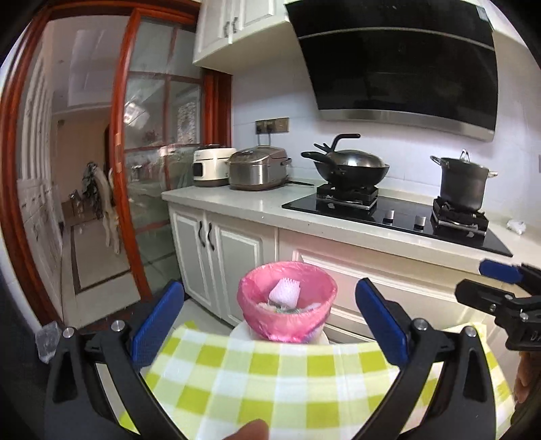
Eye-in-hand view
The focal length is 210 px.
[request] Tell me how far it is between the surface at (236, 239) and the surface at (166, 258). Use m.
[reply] 0.841 m
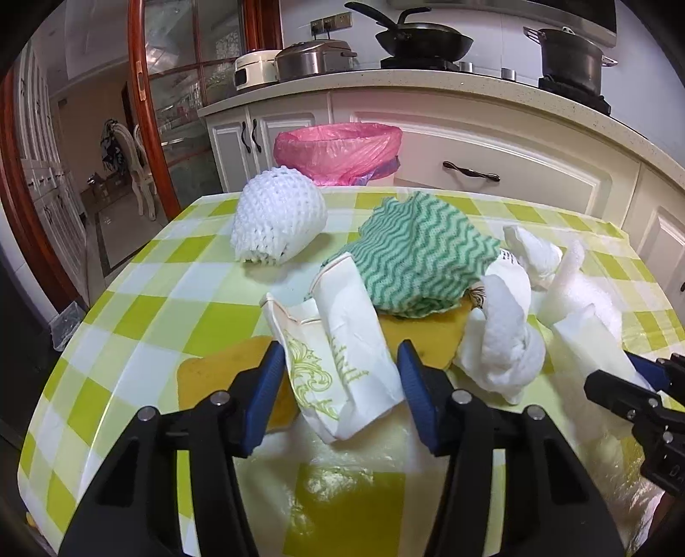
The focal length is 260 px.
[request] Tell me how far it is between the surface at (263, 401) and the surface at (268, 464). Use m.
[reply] 0.068 m
